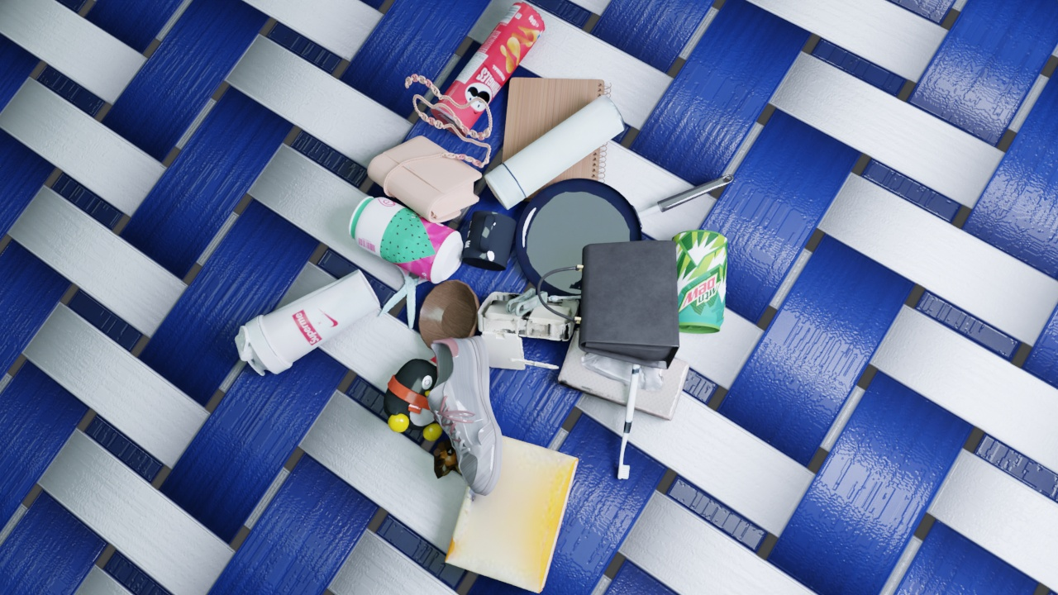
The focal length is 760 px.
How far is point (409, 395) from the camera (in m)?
1.095
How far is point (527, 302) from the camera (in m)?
1.114
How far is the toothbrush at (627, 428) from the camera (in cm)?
110.8
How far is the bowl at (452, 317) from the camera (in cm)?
118.3
